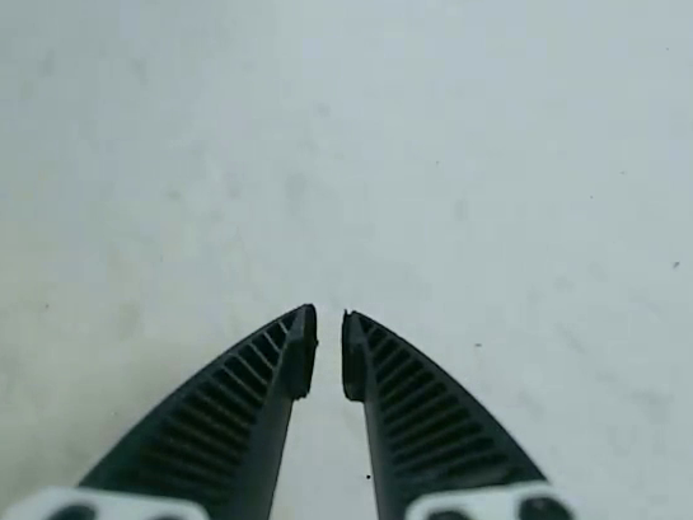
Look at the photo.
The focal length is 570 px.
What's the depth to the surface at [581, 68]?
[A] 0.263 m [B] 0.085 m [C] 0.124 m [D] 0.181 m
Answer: A
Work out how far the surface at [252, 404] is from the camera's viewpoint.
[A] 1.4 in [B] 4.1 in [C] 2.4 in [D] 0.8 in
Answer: B
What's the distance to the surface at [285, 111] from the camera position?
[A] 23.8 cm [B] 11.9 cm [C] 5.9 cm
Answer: A
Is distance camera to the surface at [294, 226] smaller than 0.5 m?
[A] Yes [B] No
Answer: A
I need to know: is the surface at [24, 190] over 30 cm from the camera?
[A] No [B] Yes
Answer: A
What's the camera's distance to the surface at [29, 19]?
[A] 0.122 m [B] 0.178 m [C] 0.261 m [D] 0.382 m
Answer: C
